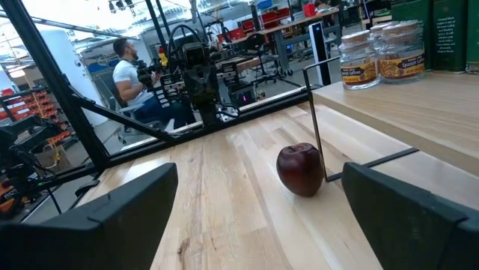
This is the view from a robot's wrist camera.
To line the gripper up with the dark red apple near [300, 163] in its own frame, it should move 0.072 m right and 0.099 m down.
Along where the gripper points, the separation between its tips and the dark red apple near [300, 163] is 0.197 m.
